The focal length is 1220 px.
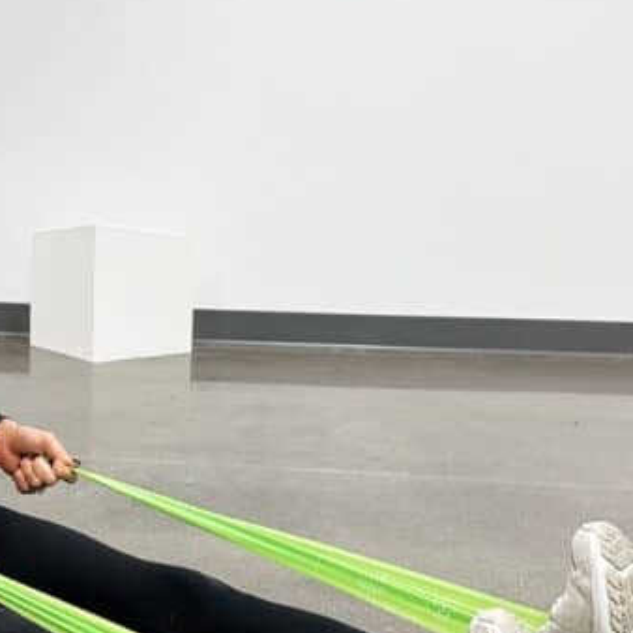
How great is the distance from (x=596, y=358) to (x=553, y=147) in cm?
114

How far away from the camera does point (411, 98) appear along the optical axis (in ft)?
21.8

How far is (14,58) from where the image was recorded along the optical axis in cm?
677

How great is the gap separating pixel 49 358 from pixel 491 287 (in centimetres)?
243

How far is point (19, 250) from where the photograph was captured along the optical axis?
6.84 metres

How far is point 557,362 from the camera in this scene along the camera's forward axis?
6.48 m

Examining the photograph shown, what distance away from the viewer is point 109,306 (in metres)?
5.87

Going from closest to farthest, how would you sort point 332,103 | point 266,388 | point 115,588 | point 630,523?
point 115,588, point 630,523, point 266,388, point 332,103

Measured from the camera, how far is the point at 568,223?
6.67m

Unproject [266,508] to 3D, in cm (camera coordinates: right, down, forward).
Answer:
(-12, 47, 296)

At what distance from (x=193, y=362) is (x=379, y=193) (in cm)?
147

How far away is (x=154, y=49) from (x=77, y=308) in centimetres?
160

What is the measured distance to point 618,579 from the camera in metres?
1.32

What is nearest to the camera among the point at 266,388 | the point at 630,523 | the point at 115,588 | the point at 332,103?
the point at 115,588

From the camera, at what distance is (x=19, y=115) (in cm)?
680

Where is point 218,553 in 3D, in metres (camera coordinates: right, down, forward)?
(-0.21, 0.50, 2.57)

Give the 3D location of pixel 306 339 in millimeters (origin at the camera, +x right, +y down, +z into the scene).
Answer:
(-60, 135, 6836)

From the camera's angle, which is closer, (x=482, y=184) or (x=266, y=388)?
(x=266, y=388)

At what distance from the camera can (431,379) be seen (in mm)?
5625

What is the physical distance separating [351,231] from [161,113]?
3.94 ft

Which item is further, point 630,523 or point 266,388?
point 266,388

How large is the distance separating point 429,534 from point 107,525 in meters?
0.73
